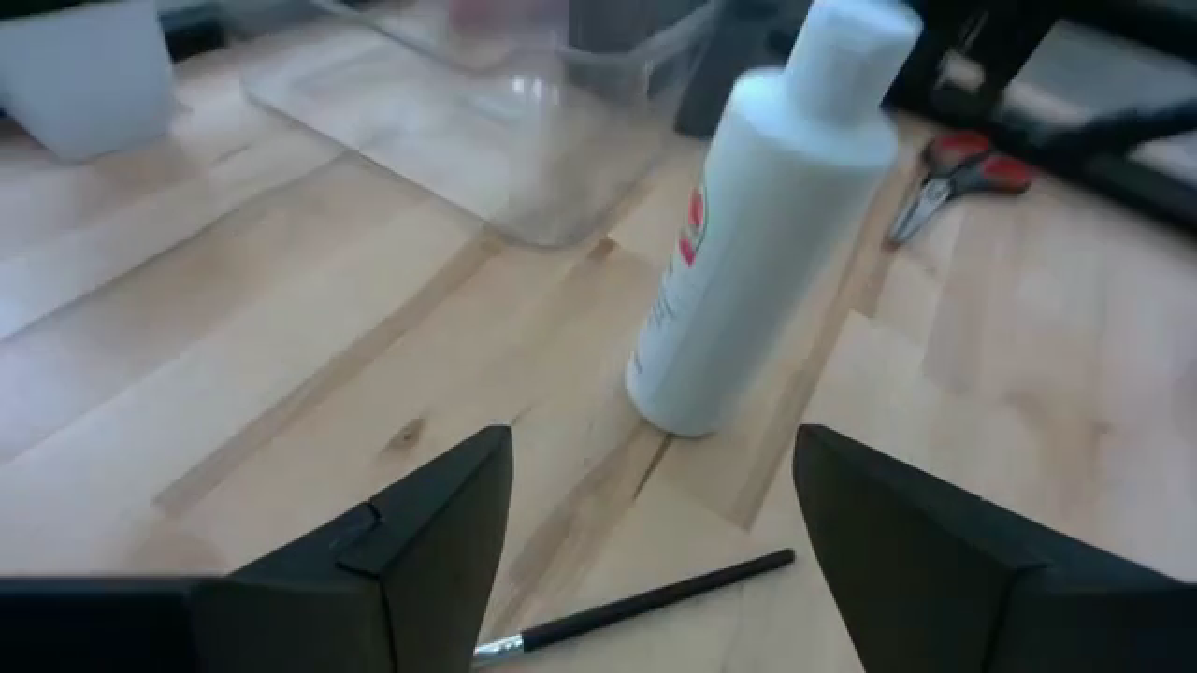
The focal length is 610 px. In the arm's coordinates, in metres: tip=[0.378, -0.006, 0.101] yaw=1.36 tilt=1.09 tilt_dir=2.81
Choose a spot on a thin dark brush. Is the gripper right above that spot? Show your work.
Thin dark brush: at (636, 608)
Spot straight below the gripper: (564, 627)
Error right in the picture ≈ 0.024 m
Error up in the picture ≈ 0.007 m
Picture right, in the arm's axes = (cos(yaw), sin(yaw)) = (cos(1.36), sin(1.36)) = (0.209, 0.978)
Picture up, in the arm's axes = (-sin(yaw), cos(yaw)) = (-0.978, 0.209)
Move = error right × picture right + error up × picture up = 0.024 × (0.209, 0.978) + 0.007 × (-0.978, 0.209) = (-0.002, 0.025) m
Target = tip + move = (0.378, -0.006) + (-0.002, 0.025) = (0.376, 0.019) m
Length of the move = √((-0.002)² + 0.025²) = 0.025 m
Lined up (within 0.02 m)? 0.025 ≥ 0.02, so no
